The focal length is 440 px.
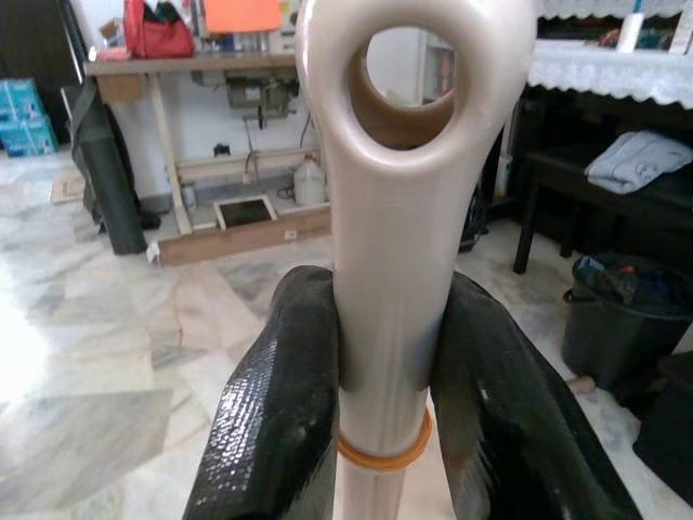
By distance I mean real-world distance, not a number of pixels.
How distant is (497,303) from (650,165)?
50.57 inches

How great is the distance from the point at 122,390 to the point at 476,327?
1.217 metres

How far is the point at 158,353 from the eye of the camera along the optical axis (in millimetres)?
1207

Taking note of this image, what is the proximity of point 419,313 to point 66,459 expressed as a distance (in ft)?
3.723

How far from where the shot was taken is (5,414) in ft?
3.379

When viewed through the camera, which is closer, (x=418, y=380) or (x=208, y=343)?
(x=418, y=380)

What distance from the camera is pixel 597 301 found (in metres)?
1.004

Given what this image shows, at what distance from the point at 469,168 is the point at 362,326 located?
0.033m

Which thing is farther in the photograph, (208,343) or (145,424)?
(208,343)

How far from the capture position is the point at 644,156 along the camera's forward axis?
113.3 cm

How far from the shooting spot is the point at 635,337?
968 mm

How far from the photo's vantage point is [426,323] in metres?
0.078

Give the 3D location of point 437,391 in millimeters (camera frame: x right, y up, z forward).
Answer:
(17, -26, 87)

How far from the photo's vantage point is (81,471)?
35.81 inches

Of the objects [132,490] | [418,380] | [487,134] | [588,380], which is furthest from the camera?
[588,380]

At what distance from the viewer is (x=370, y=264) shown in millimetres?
69

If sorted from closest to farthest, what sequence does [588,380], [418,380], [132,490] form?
[418,380], [132,490], [588,380]

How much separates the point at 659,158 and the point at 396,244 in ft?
4.437

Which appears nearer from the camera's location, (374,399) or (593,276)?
(374,399)

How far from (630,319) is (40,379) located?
142.8cm

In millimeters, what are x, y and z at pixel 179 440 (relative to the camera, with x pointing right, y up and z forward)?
(-385, -399, 970)

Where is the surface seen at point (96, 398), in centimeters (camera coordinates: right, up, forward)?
(-62.7, -33.7, 107.0)

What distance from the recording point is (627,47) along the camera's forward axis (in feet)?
3.991
